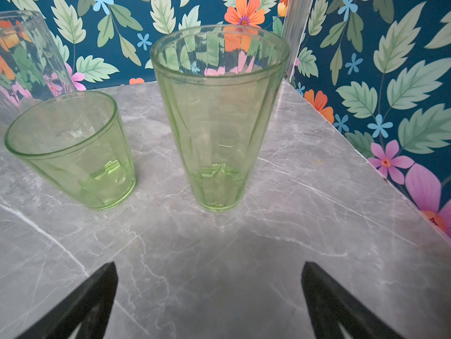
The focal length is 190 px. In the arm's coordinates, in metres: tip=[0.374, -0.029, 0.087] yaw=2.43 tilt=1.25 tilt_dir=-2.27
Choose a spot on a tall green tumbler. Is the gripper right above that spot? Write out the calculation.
Tall green tumbler: pixel (198, 82)
Going straight down, the gripper lands at: (210, 305)
Gap right in the picture ≈ 0.001 m
Gap up in the picture ≈ 0.060 m
Picture right, in the arm's axes = (cos(yaw), sin(yaw)) = (cos(2.43), sin(2.43)) = (-0.757, 0.653)
Picture up, in the arm's axes = (-sin(yaw), cos(yaw)) = (-0.653, -0.757)
Move = gap right · picture right + gap up · picture up = 0.001 · (-0.757, 0.653) + 0.060 · (-0.653, -0.757) = (-0.040, -0.045) m
Target = tip + move = (0.374, -0.029) + (-0.040, -0.045) = (0.334, -0.074) m
Length of the move = √((-0.040)² + (-0.045)²) = 0.060 m
Lined up (within 0.02 m)? 0.060 ≥ 0.02, so no
